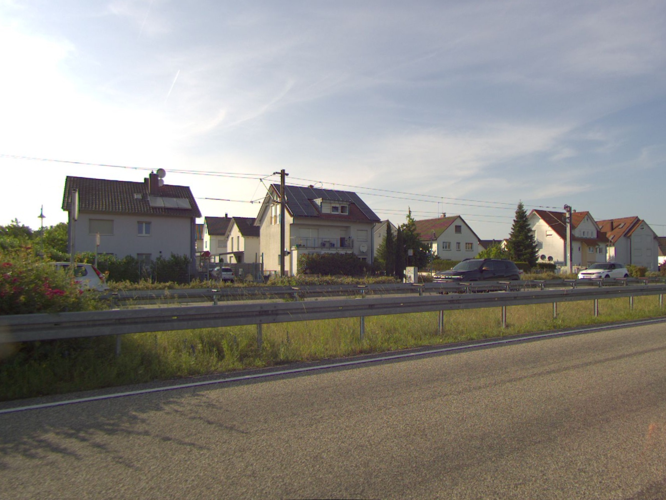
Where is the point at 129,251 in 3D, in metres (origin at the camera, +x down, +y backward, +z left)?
(0.08, -36.62, 18.15)

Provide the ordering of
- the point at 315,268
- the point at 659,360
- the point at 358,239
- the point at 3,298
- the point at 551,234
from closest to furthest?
the point at 3,298 → the point at 659,360 → the point at 315,268 → the point at 358,239 → the point at 551,234

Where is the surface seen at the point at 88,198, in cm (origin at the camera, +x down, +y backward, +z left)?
(-436, -3581, 2129)

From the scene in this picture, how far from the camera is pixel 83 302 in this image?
542 cm

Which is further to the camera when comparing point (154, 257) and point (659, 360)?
point (154, 257)

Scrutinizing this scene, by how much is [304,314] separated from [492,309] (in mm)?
6001

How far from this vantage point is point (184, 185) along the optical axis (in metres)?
43.9

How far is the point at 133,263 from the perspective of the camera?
105 ft

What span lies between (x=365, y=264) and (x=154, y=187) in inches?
931

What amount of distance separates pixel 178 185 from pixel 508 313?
131 ft

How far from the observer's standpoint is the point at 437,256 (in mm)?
60865

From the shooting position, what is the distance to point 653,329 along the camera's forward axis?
856 cm

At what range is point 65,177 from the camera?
38.0 metres

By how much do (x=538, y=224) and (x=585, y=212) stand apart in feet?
29.5

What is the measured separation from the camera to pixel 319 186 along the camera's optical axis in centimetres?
5236

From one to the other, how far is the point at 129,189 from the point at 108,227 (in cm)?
513

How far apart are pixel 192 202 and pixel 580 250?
67.2 metres

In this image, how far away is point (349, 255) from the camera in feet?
146

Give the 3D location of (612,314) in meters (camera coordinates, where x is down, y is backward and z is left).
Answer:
(1.63, -10.75, -7.36)

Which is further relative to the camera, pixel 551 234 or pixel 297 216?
pixel 551 234

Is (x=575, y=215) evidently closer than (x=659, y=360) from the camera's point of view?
No

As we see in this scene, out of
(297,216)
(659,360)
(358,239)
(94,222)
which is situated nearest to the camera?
(659,360)

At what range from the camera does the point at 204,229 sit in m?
79.7
